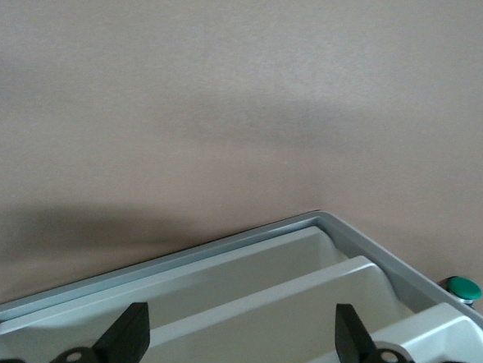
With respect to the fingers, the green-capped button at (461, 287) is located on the right.
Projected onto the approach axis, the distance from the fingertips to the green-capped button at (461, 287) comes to 0.22 metres.
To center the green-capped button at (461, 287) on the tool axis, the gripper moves 0.26 metres right and 0.07 metres down.
